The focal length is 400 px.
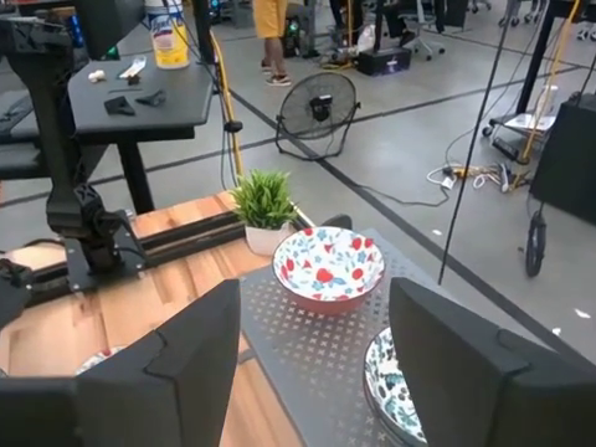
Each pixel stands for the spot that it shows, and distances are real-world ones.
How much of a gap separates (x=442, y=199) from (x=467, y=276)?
653 millimetres

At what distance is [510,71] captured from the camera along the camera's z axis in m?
4.214

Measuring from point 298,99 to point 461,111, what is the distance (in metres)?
1.601

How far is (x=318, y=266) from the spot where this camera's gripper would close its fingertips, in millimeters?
377

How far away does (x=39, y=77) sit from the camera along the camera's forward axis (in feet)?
1.665

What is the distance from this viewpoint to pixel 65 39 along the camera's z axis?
0.508 meters

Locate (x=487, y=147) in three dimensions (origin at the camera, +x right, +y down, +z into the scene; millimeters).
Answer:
(1361, -550, 2957)

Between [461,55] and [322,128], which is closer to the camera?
[322,128]

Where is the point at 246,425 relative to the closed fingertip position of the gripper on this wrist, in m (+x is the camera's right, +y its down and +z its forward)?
(-0.070, 0.234, 0.389)

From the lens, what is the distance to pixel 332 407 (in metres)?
0.361

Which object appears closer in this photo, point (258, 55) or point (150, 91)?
point (150, 91)

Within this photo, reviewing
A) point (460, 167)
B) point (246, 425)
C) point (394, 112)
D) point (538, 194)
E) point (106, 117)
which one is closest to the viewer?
point (246, 425)

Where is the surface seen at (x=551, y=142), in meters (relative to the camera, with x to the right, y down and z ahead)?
(1.378, -0.442, 2.240)

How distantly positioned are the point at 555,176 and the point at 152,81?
2180 mm

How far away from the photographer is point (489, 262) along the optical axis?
1985 millimetres

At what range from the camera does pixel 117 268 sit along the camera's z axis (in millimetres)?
703

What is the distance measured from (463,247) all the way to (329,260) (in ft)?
5.836

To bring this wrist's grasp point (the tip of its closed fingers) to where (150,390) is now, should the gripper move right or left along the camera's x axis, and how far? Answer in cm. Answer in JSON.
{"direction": "left", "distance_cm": 2.3}

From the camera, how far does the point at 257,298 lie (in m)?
0.468

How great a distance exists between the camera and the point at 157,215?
86.1 cm

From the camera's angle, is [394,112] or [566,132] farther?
[394,112]

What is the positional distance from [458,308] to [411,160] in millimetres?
2864

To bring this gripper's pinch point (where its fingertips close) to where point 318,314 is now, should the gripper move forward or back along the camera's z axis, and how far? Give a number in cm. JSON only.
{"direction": "forward", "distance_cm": 33.9}

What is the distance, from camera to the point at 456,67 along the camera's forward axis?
4.481 metres

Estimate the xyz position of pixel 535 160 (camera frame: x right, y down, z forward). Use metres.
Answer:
(1.516, -0.400, 2.629)

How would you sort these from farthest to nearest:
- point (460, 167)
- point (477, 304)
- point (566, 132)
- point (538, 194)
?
point (460, 167)
point (538, 194)
point (566, 132)
point (477, 304)

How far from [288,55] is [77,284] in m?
4.826
